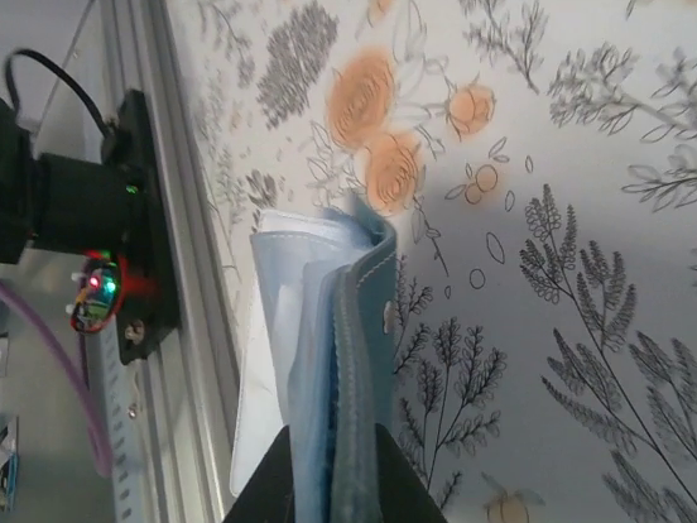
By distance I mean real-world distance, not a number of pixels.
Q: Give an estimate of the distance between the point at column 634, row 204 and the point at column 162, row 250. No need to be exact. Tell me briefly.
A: Looks like 270 mm.
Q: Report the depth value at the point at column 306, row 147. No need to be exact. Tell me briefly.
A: Approximately 249 mm.
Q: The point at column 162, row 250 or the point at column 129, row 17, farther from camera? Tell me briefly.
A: Probably the point at column 129, row 17.
